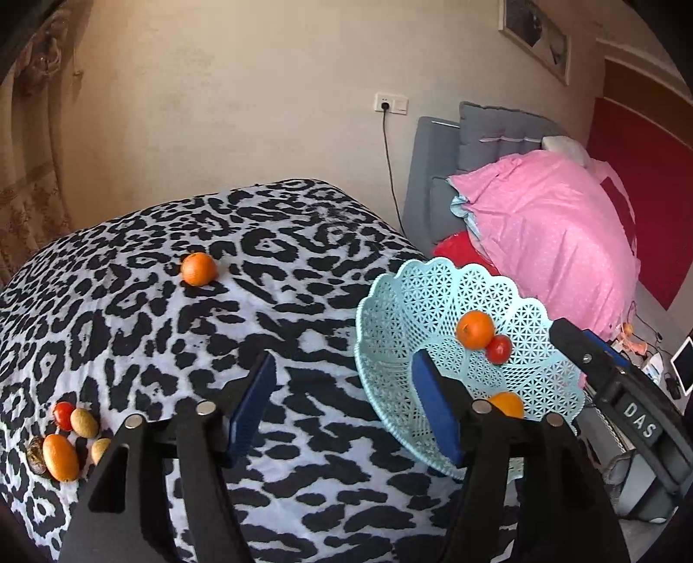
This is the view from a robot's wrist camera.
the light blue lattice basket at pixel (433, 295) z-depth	0.262 m
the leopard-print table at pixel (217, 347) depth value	0.214 m
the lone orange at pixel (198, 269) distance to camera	0.250 m
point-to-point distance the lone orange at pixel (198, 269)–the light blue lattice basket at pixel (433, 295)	0.245 m
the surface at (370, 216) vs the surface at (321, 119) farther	The surface at (321, 119)
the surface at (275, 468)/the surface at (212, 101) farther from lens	The surface at (212, 101)
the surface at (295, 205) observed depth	0.426 m
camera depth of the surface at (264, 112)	0.863 m
